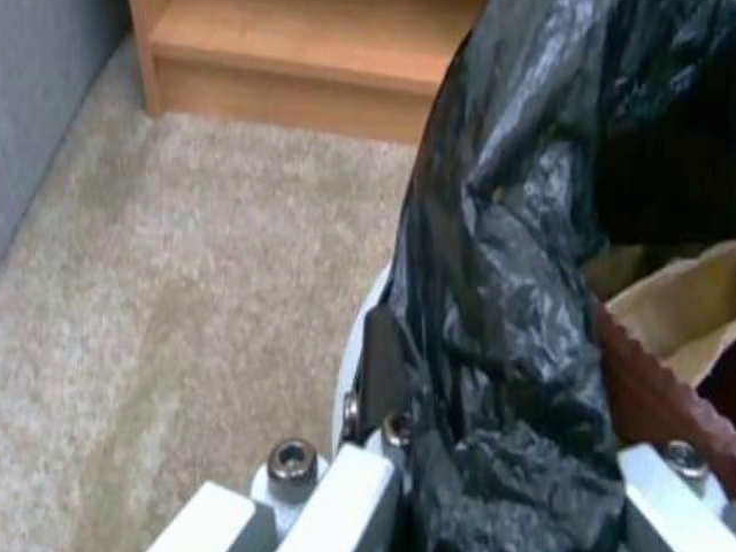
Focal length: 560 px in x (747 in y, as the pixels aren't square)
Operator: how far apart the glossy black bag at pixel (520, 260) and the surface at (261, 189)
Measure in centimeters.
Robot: That's roughly 50.9 centimeters.
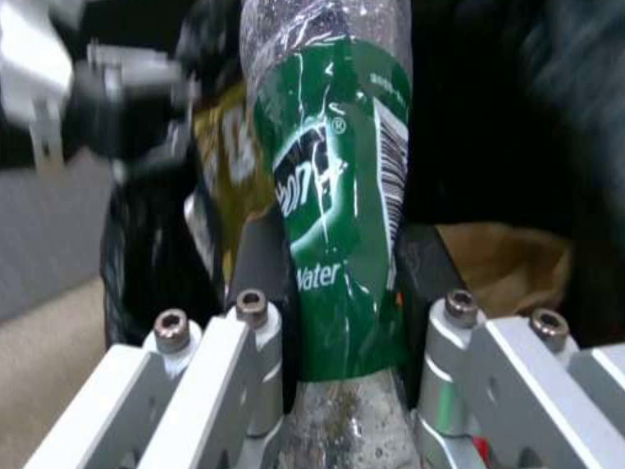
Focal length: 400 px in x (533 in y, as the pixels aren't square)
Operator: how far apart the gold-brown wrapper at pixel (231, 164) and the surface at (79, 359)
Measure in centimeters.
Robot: That's roughly 48.4 centimeters.
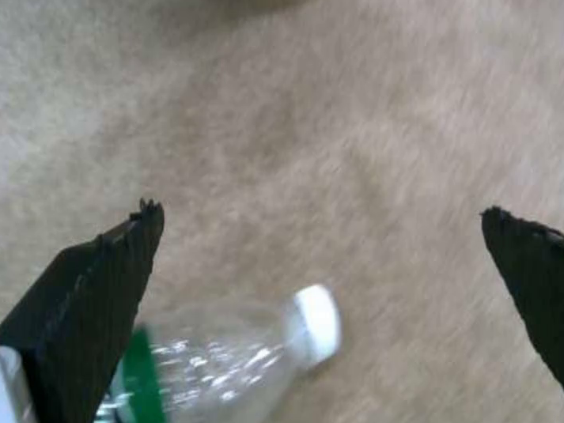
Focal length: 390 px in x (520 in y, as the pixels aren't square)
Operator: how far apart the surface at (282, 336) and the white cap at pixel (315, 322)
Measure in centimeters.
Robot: That's roughly 1.9 centimeters.
